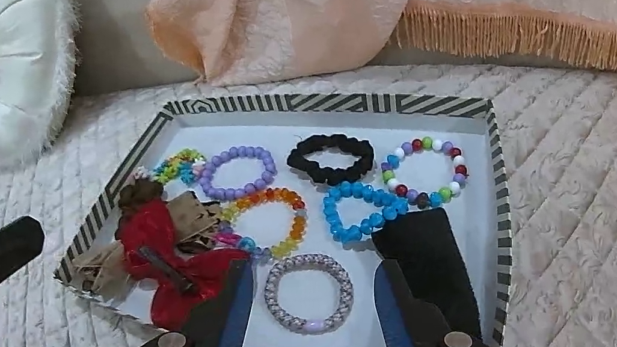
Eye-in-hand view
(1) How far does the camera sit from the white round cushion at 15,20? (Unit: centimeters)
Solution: 37.5 centimeters.
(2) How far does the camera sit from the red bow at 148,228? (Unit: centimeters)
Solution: 25.7 centimeters.
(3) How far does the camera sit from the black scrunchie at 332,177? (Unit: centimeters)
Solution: 28.8 centimeters.
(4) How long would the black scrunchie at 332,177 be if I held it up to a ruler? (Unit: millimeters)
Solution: 72 millimeters.
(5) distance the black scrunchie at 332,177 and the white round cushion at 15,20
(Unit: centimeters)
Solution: 50.1 centimeters.
